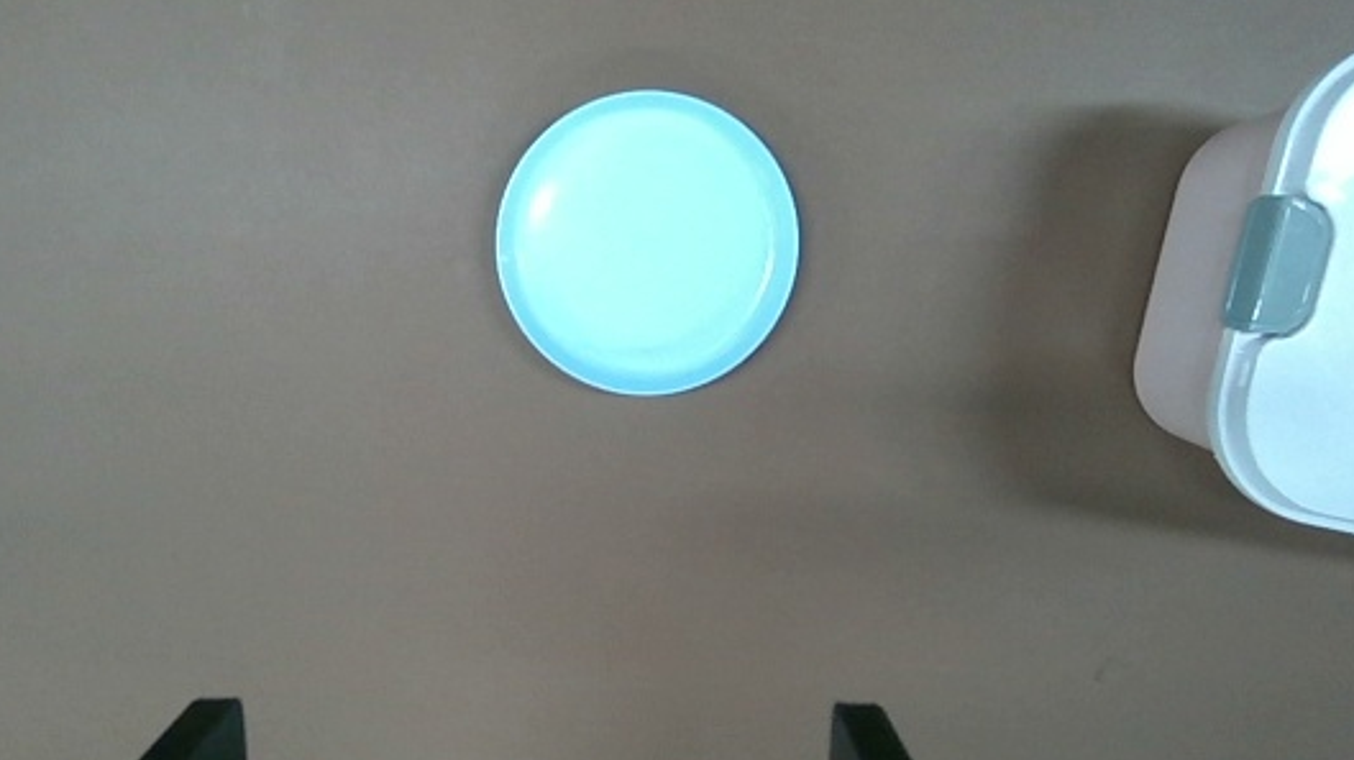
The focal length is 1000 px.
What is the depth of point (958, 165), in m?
0.618
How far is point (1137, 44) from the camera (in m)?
0.605
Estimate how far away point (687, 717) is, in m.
0.670
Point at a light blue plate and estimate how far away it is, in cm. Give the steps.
Pixel: (646, 234)
Edges: (647, 93), (647, 395)
Span in the image = 395 - 93 = 302 px
Actual span ≈ 18.6 cm
Distance = focal length * actual span / span in the image = 1000 * 18.6 / 302 = 61.6 cm
